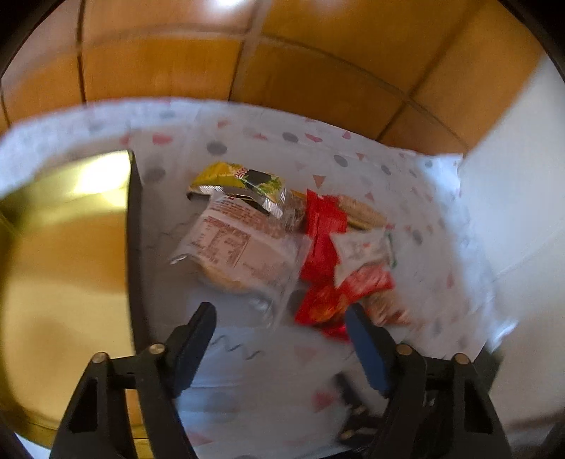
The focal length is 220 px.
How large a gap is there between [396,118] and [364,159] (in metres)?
0.184

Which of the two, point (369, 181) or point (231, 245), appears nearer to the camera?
point (231, 245)

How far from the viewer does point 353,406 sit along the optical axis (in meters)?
0.149

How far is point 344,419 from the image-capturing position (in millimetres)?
167

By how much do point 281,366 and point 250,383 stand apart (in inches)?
1.32

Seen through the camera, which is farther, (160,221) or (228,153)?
(228,153)

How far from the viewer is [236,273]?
0.158 metres

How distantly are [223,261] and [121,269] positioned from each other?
11.5 cm

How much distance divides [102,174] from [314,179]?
0.966ft

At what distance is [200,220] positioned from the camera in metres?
0.174

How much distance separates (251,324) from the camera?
0.192 m

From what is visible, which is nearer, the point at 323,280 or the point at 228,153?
the point at 323,280

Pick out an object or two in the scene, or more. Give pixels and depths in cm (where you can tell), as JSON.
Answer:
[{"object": "box wall", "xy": [136, 247], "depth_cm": 16.5}, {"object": "yellow-green packet", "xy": [240, 180], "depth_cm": 21.6}, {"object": "white wall", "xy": [522, 211]}, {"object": "clear-wrapped cake", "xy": [240, 254]}]

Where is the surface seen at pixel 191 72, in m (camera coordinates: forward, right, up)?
(0.299, -0.177, 0.345)

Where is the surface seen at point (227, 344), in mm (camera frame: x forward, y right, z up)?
(175, -47, -87)

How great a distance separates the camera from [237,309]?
0.195 m

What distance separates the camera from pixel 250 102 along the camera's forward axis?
1.276ft

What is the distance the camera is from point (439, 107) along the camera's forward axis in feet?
1.215
